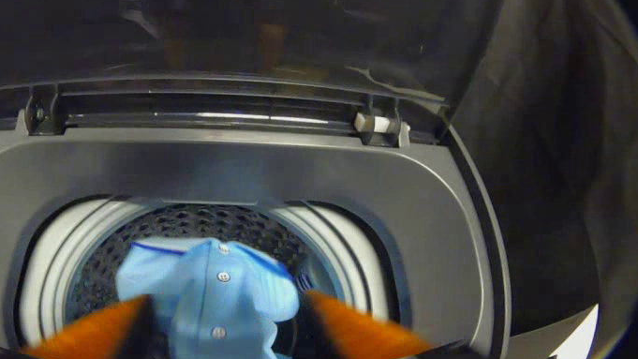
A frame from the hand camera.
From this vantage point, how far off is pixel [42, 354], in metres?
Close to 0.052 metres.

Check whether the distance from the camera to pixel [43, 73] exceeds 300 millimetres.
no

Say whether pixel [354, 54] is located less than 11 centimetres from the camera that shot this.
no

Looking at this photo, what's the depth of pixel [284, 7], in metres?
0.153 metres or so.

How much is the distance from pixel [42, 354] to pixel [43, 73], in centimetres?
Somewhere around 19.6 centimetres.

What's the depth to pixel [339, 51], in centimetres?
Approximately 18.6 centimetres.

